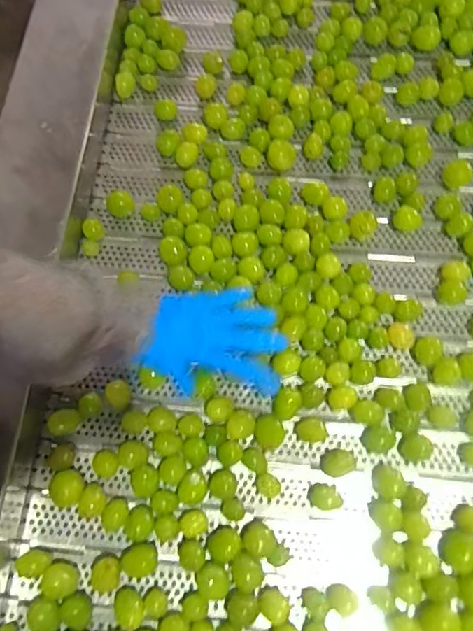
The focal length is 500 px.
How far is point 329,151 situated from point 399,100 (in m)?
0.135

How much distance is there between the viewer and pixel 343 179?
2.142ft

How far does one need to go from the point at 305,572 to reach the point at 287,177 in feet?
1.545

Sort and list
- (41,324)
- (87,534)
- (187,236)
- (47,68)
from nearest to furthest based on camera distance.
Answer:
(41,324) < (87,534) < (187,236) < (47,68)

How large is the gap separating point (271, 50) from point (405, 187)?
280 mm

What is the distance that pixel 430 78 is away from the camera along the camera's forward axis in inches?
26.81

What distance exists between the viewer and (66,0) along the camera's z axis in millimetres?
731

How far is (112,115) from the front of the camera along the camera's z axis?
2.300 ft

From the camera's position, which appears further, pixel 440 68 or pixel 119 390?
pixel 440 68

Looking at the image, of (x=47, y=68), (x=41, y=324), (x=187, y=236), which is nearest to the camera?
(x=41, y=324)

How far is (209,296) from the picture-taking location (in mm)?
535

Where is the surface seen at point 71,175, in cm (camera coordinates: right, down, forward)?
(-19.6, -16.6, 59.1)

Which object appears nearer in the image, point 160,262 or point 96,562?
point 96,562

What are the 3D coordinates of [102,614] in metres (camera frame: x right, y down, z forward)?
(-0.135, 0.302, 0.502)

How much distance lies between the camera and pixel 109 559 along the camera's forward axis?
499 millimetres

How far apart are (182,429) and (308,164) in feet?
1.238

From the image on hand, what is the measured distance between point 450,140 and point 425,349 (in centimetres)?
30.0

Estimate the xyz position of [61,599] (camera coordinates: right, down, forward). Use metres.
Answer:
(-0.173, 0.280, 0.492)

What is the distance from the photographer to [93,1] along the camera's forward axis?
28.32 inches

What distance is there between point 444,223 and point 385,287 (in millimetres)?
116

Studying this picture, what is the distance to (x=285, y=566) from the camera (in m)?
0.516

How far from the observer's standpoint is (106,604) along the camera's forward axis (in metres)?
0.504

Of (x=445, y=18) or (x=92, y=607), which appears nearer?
(x=92, y=607)
